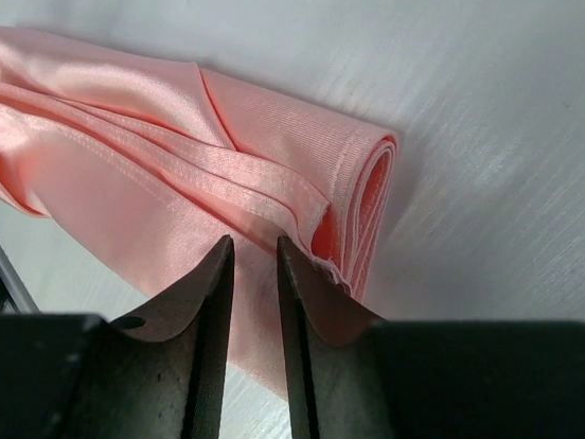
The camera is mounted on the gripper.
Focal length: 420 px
Operator question: is the salmon-pink napkin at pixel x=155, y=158 on the right of the gripper? Answer: No
Tell me how much farther the gripper must advance to line up with the salmon-pink napkin. Round it. Say it as you would aloud. Answer: Four centimetres
